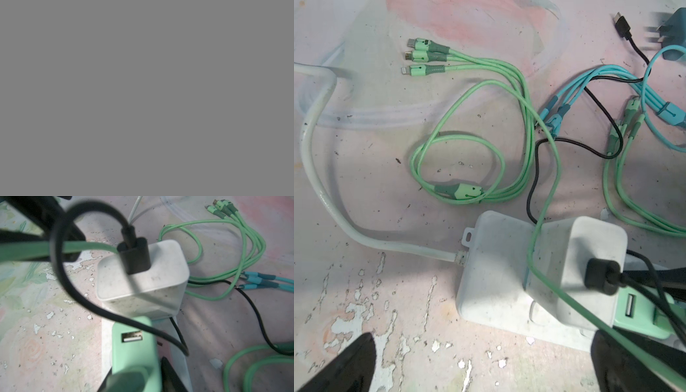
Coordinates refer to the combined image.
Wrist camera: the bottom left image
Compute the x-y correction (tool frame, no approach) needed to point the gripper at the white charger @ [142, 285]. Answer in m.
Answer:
right 0.003 metres, up 0.064 metres
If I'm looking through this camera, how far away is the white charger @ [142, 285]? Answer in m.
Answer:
0.067 metres
